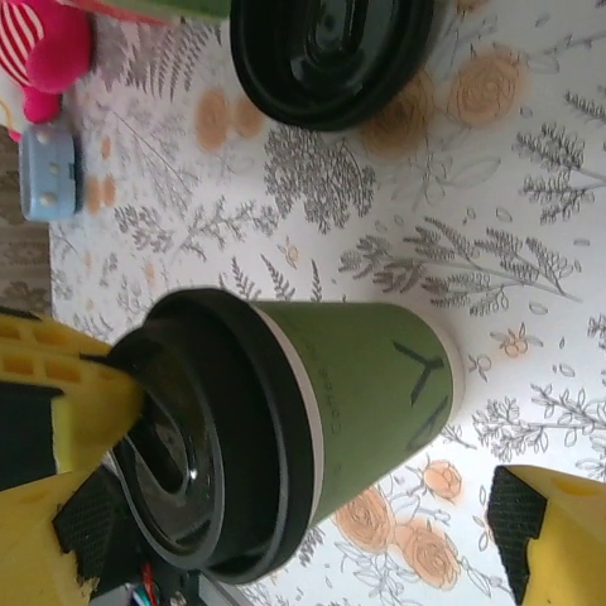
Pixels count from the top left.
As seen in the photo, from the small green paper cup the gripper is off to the left.
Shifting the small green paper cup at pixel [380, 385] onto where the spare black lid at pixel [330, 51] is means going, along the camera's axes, 1 cm left, 14 cm up and 6 cm forward.
